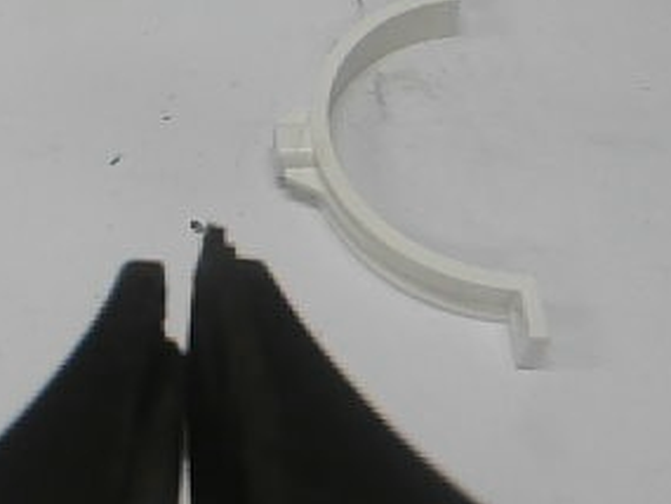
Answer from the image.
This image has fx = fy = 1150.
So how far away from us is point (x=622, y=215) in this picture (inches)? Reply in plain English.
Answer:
The depth of point (x=622, y=215) is 15.6 inches.
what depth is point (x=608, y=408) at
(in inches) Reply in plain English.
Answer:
From where the picture was taken, point (x=608, y=408) is about 14.2 inches away.
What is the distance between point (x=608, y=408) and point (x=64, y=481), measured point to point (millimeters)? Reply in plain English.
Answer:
Straight-line distance, point (x=608, y=408) to point (x=64, y=481): 298 millimeters.
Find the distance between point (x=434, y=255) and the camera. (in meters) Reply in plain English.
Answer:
Looking through the camera, point (x=434, y=255) is about 0.369 meters away.
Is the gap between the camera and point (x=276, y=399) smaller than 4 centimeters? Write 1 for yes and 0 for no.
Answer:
0
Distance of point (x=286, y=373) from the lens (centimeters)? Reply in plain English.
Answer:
The range from the camera to point (x=286, y=373) is 9.7 centimeters.
